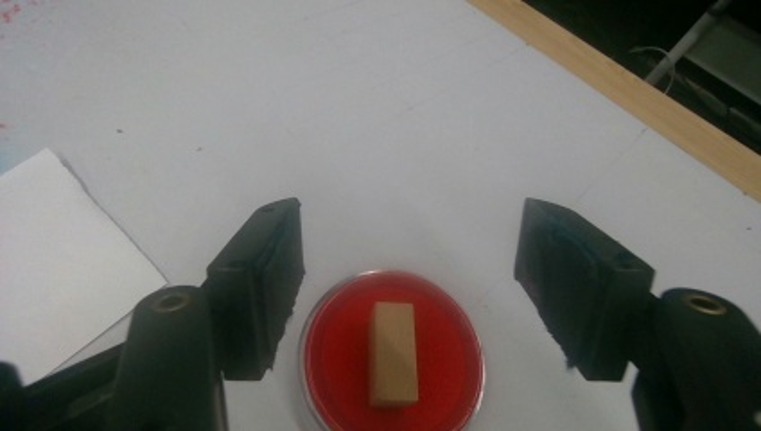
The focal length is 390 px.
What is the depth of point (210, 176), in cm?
21.2
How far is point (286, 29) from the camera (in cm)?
29.4
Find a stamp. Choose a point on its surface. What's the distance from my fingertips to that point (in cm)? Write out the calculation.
Where the fingertips would meet: at (410, 238), depth ≈ 11.2 cm
Stamp: at (392, 352), depth ≈ 13.9 cm
Forward = object depth - fingertip depth = 13.9 - 11.2 = 2.7 cm
Right of the fingertips ≈ -0.4 cm
Down from the fingertips ≈ 4.2 cm
Total distance = sqrt(forward^2 + right^2 + down^2) = sqrt(2.7^2 + (-0.4)^2 + 4.2^2) = 5.0 cm
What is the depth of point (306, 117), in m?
0.247
